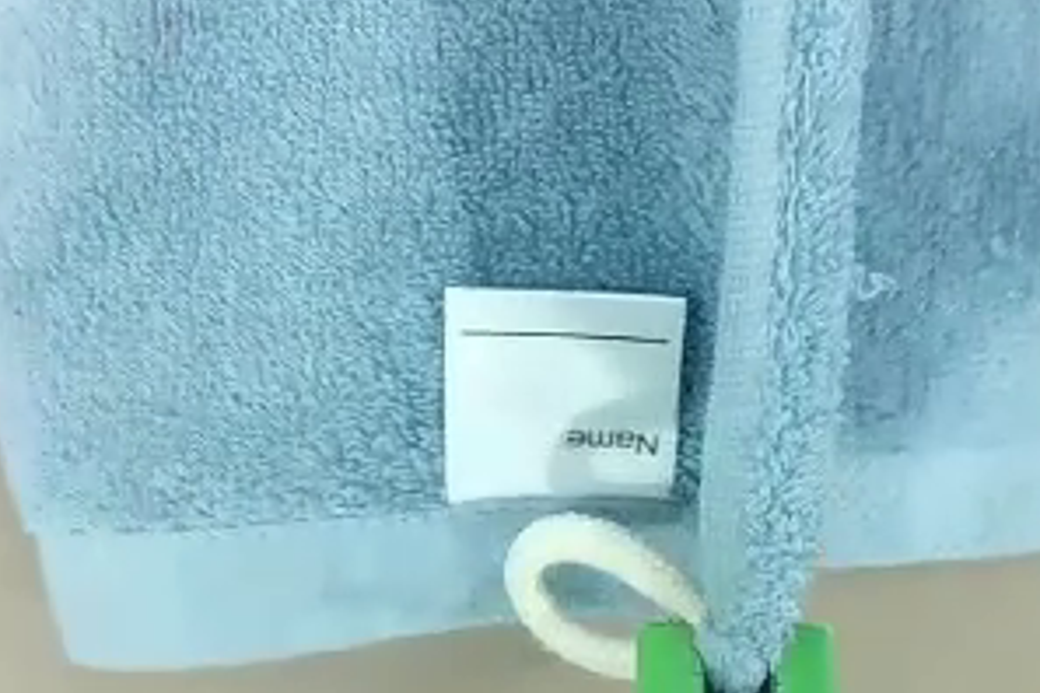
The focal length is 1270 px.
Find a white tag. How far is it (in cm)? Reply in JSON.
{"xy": [565, 390], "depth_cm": 18.4}
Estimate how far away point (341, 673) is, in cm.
20.2
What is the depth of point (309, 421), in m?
0.186
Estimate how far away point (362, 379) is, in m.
0.184
